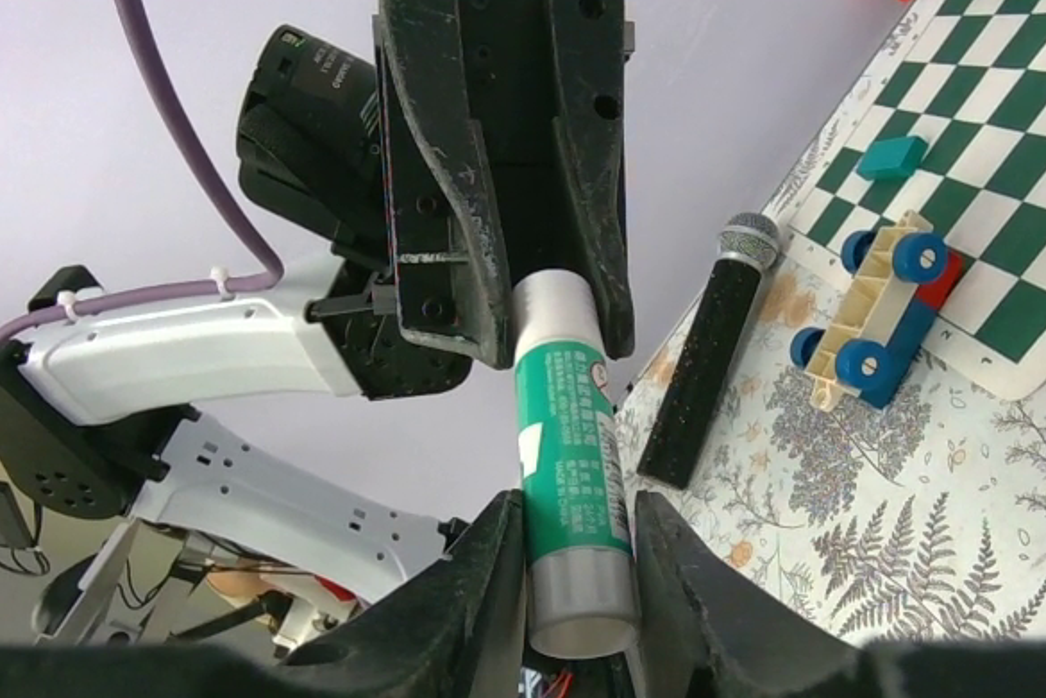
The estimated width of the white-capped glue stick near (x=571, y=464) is 1.8 cm.
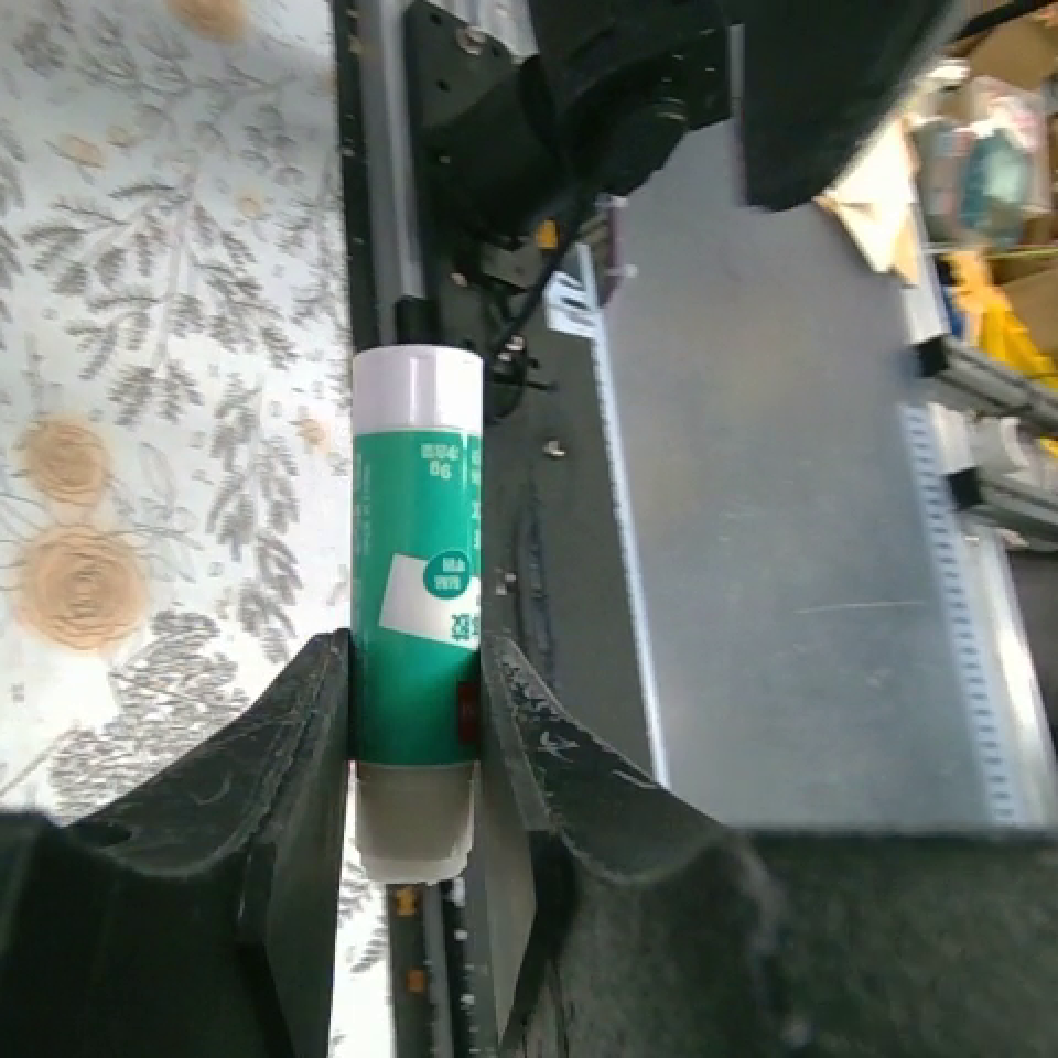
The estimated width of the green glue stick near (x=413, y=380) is 1.8 cm.
